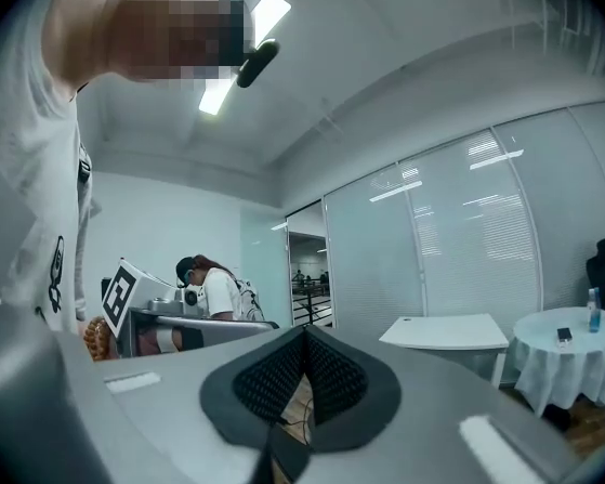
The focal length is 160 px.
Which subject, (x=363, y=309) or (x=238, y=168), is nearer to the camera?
(x=363, y=309)

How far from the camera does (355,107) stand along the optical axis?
2.213 meters

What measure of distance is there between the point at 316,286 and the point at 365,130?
2.702 m

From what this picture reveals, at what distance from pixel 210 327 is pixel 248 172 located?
331.9 centimetres

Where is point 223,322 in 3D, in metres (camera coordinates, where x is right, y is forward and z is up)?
(-0.063, 0.115, -0.063)

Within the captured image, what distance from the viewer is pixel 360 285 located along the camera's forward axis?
6.864ft

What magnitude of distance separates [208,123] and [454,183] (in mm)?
3465

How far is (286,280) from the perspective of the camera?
3131mm

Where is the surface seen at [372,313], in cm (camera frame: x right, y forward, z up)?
(92.5, 193.4, -94.2)

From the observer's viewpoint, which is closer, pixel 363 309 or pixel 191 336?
pixel 191 336

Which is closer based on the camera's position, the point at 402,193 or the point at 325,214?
the point at 402,193

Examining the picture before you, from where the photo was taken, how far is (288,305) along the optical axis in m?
3.060

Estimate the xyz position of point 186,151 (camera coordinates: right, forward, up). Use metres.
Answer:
(-1.923, 2.230, 1.516)

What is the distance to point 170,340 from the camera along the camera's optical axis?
10.2 centimetres

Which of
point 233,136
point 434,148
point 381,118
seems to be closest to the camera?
point 434,148

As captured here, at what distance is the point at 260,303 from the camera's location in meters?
2.675

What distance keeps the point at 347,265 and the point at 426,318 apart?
1.213m

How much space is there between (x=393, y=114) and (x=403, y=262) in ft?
6.789

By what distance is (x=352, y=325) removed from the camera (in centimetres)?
211.8

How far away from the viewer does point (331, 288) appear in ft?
7.930

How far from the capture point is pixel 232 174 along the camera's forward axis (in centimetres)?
273.3

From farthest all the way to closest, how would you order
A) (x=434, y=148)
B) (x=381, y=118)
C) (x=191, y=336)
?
(x=381, y=118), (x=434, y=148), (x=191, y=336)

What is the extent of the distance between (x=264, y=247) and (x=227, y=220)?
798 millimetres
